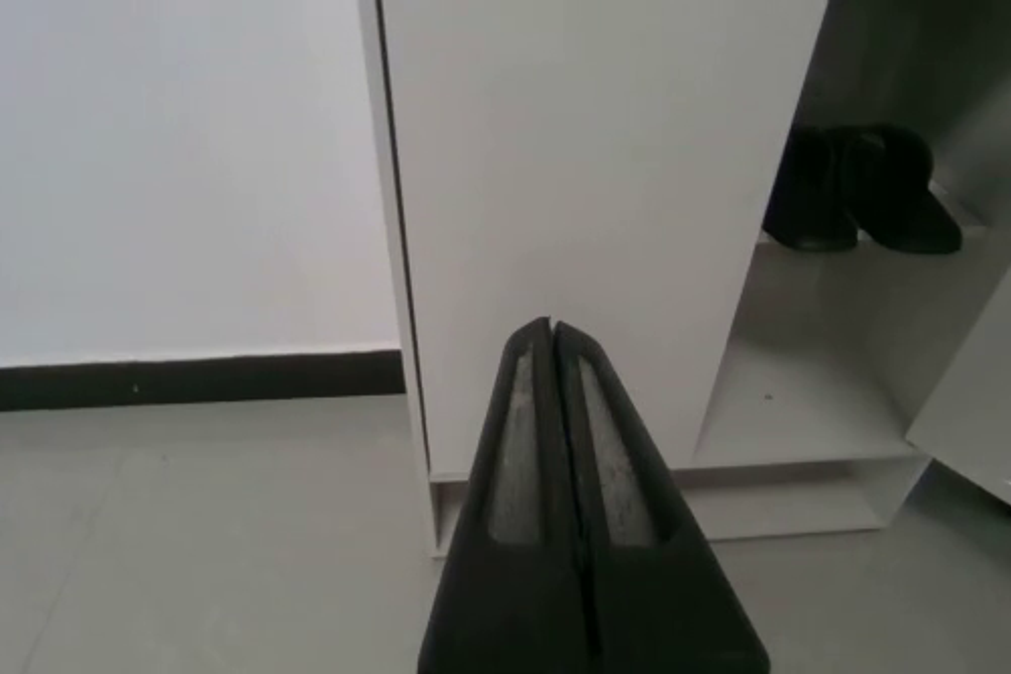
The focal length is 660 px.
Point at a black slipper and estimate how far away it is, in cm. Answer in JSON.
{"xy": [888, 162], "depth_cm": 53.6}
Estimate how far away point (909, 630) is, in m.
0.611
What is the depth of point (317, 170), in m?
0.637
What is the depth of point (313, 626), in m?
0.610
